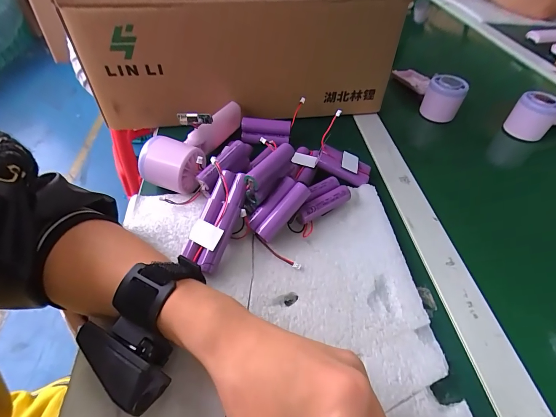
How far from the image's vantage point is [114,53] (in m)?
0.371

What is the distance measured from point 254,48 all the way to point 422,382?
37.8 centimetres

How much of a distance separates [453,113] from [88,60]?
522 millimetres

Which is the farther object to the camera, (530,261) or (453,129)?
(530,261)

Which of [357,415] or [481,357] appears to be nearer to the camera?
[357,415]

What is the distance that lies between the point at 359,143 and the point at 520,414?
13.78 inches

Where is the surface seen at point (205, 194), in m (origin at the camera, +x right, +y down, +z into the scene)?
(-0.079, -0.015, 0.345)

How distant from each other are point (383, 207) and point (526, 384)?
0.192 m

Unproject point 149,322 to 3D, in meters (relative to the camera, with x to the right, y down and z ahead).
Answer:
(-0.084, 0.075, 0.207)

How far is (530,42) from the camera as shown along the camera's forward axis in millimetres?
735

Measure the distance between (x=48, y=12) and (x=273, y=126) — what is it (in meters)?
1.143

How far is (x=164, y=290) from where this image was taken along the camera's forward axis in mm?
204

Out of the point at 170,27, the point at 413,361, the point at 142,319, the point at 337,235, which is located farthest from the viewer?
the point at 170,27

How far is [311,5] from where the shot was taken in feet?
1.218

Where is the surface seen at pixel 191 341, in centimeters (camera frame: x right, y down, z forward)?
(-5.0, 7.8, 18.5)

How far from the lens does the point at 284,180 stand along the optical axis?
0.323 metres

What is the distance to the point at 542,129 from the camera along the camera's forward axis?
0.471 metres

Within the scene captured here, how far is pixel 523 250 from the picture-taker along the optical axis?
611 millimetres

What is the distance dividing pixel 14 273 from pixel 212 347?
0.163 m

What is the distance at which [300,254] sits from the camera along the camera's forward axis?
12.08 inches

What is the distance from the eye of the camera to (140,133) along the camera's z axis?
58.36 inches

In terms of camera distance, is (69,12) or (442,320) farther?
(69,12)

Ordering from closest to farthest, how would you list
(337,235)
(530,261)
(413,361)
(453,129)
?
(413,361) → (337,235) → (453,129) → (530,261)
